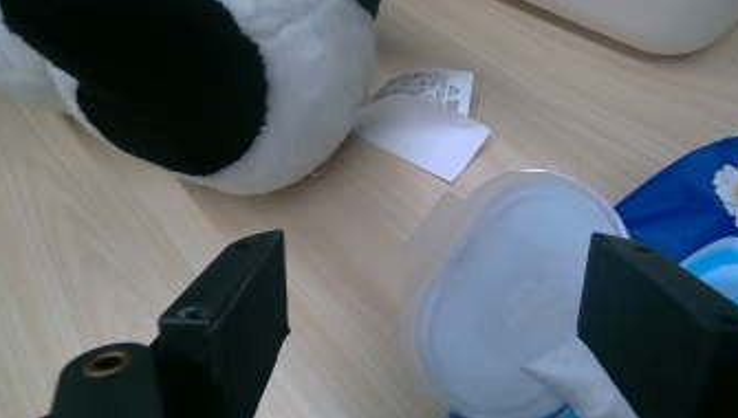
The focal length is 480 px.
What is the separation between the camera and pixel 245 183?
0.209 metres

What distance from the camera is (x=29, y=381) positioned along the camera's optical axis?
206 millimetres

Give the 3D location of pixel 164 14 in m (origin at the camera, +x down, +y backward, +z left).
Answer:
(-0.059, -0.150, 0.062)

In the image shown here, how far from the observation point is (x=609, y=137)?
234 mm

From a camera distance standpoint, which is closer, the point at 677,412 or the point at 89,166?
the point at 677,412

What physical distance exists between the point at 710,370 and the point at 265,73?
15.9 centimetres

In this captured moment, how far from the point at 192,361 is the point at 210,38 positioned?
0.124m

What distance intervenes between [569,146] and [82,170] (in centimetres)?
25.9

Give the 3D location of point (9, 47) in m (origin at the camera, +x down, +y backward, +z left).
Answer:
(-0.065, -0.201, 0.145)

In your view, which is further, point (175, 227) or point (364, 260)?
point (175, 227)

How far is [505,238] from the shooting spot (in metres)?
0.156

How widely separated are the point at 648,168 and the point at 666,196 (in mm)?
66

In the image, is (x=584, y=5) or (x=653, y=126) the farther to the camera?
(x=584, y=5)

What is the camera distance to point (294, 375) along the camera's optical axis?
192mm

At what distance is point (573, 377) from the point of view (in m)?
0.126

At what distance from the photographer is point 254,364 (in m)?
0.081

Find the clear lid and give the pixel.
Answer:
[512,293]

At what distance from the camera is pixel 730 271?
5.81 inches
